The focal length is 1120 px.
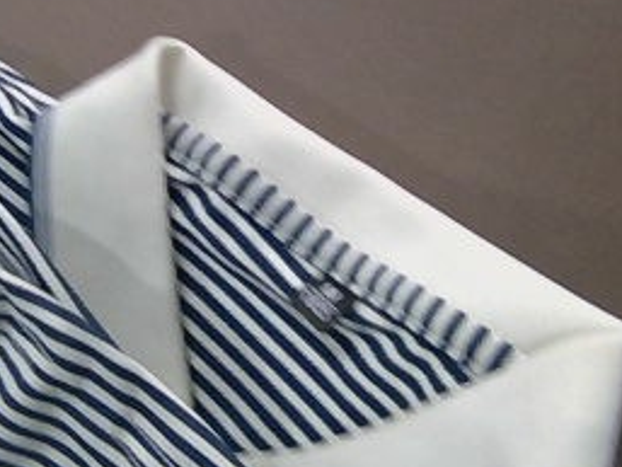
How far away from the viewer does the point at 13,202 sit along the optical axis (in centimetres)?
29.8

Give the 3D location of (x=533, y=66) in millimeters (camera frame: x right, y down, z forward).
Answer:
(62, -47, 319)

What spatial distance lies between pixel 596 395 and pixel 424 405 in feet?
0.133

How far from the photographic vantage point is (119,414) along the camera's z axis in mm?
289

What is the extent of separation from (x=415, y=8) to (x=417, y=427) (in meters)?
0.122

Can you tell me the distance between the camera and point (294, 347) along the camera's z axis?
0.942 ft

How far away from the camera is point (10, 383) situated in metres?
0.296

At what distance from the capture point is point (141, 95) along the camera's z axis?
29.1cm

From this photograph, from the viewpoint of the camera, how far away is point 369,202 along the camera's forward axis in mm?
287

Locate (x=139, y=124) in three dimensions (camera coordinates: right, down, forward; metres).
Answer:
(-0.045, -0.029, 0.291)

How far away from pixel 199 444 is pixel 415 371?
0.057 m

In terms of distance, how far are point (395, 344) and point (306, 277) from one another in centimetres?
2.8

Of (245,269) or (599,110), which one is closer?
(245,269)

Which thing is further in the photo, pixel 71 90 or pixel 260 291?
pixel 71 90

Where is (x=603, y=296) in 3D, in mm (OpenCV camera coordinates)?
(79, 17, 313)

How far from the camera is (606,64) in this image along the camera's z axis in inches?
12.52

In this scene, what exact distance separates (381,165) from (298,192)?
3.9 centimetres

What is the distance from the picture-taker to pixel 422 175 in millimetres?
320

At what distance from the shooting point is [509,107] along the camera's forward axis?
0.319 m

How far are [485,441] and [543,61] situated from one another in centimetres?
11.4
